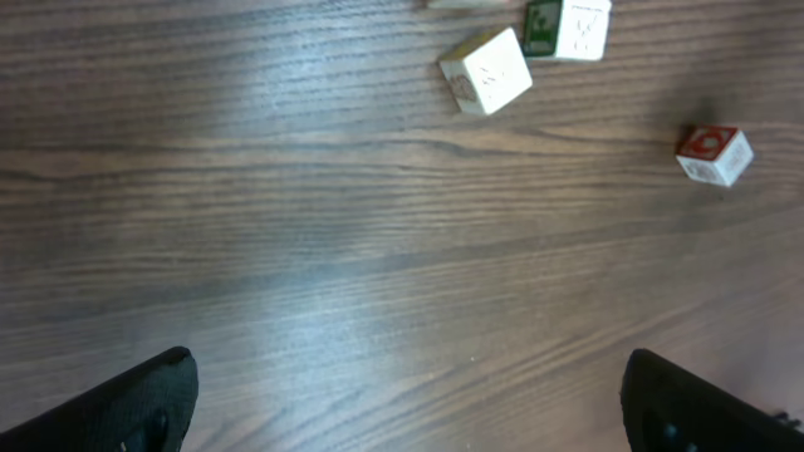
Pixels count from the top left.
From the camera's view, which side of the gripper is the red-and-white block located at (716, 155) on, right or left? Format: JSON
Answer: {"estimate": "right"}
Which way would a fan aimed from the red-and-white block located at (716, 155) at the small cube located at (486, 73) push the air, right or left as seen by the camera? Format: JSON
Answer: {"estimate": "left"}
